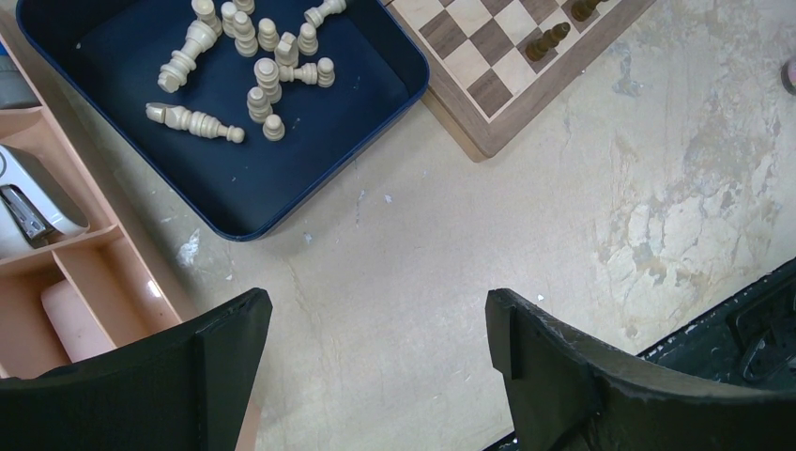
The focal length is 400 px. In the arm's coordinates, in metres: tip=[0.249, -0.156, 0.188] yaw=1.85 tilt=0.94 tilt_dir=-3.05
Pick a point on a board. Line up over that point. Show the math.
Board: at (493, 88)
Spot straight below the gripper: (337, 279)
Offset right in the picture ≈ 0.121 m
Offset up in the picture ≈ 0.156 m
Picture right, in the arm's axes = (cos(yaw), sin(yaw)) = (cos(1.85), sin(1.85)) = (-0.276, 0.961)
Picture up, in the arm's axes = (-sin(yaw), cos(yaw)) = (-0.961, -0.276)
Move = offset right × picture right + offset up × picture up = 0.121 × (-0.276, 0.961) + 0.156 × (-0.961, -0.276) = (-0.183, 0.073) m
New position = tip + move = (0.249, -0.156) + (-0.183, 0.073) = (0.066, -0.083) m
Distance to move = √((-0.183)² + 0.073²) = 0.197 m
Already lined up (within 0.02 m)? 0.197 ≥ 0.02, so no
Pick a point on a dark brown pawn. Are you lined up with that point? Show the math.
Dark brown pawn: at (537, 49)
Spot straight below the gripper: (337, 279)
Offset right in the picture ≈ 0.155 m
Offset up in the picture ≈ 0.190 m
Picture right, in the arm's axes = (cos(yaw), sin(yaw)) = (cos(1.85), sin(1.85)) = (-0.276, 0.961)
Picture up, in the arm's axes = (-sin(yaw), cos(yaw)) = (-0.961, -0.276)
Move = offset right × picture right + offset up × picture up = 0.155 × (-0.276, 0.961) + 0.190 × (-0.961, -0.276) = (-0.225, 0.097) m
New position = tip + move = (0.249, -0.156) + (-0.225, 0.097) = (0.024, -0.059) m
Distance to move = √((-0.225)² + 0.097²) = 0.245 m
Lined up (within 0.02 m)? 0.245 ≥ 0.02, so no
